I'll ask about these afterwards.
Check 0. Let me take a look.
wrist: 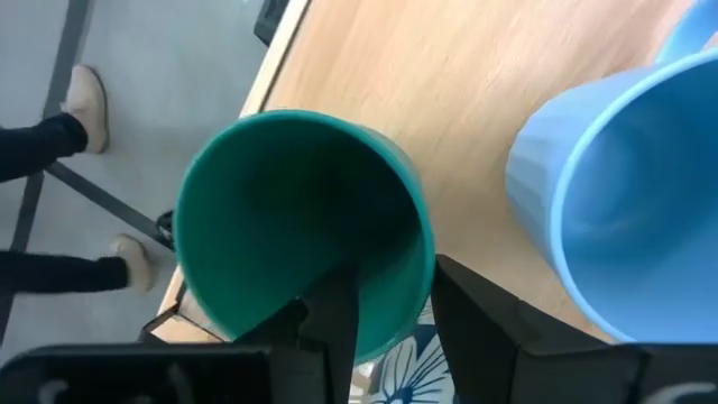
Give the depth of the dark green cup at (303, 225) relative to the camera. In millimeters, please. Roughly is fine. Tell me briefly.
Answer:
About 162 mm from the camera.
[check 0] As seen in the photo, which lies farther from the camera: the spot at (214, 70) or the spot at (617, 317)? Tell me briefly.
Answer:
Looks like the spot at (214, 70).
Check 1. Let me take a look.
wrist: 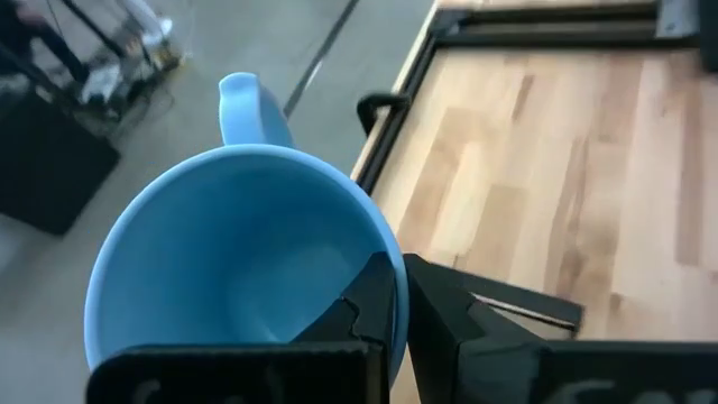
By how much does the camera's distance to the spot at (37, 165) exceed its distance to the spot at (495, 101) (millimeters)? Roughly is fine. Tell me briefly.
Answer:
1510 mm, approximately.
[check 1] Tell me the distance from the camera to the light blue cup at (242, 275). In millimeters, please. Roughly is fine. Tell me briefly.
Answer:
Around 139 mm.
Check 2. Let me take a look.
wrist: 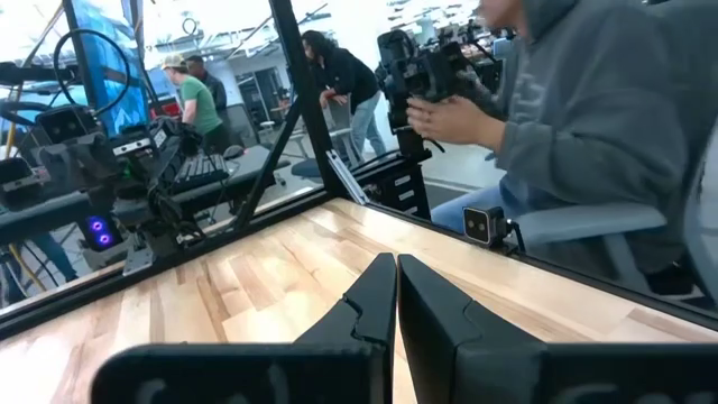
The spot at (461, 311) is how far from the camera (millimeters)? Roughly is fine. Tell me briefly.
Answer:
Approximately 69 mm.
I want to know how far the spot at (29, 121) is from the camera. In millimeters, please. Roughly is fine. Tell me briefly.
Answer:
About 444 mm.
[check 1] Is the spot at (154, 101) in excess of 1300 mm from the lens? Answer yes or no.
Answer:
yes
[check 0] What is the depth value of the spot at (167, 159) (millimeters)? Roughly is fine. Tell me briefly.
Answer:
Roughly 1313 mm.
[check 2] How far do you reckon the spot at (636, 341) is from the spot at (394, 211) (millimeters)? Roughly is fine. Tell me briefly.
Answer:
About 441 mm, straight-line.
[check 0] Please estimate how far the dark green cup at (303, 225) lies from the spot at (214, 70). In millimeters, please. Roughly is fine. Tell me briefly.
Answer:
roughly 1227 mm
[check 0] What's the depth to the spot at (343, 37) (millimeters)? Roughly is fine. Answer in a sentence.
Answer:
It's about 181 mm away.
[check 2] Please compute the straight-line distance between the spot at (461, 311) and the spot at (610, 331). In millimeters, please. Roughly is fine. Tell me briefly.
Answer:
Approximately 314 mm.
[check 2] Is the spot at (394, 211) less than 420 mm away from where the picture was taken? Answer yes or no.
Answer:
no
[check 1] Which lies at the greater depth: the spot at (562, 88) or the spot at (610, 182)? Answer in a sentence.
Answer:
The spot at (562, 88) sits farther back.
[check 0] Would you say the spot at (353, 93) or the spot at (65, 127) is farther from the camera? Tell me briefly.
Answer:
the spot at (65, 127)
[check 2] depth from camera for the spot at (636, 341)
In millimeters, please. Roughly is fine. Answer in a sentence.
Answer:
I'd say 287 mm.
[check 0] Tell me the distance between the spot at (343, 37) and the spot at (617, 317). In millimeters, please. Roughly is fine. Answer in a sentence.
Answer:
I'd say 163 mm.
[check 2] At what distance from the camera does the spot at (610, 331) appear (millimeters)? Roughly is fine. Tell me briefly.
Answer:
303 mm.
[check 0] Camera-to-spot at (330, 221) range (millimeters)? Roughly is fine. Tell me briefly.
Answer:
About 178 mm.
